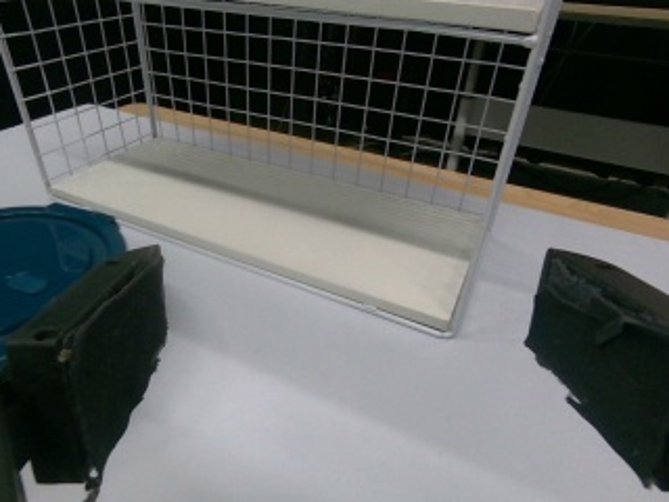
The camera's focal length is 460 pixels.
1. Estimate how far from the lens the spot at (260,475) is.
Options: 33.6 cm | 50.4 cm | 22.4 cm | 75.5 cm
22.4 cm
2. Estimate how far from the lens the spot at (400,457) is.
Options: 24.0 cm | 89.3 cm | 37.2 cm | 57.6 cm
24.0 cm
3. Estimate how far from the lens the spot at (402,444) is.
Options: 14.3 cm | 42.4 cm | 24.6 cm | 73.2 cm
24.6 cm
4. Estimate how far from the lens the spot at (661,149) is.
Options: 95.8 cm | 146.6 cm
146.6 cm
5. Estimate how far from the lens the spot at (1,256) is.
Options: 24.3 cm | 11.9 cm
24.3 cm
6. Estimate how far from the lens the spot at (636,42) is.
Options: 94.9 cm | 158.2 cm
158.2 cm
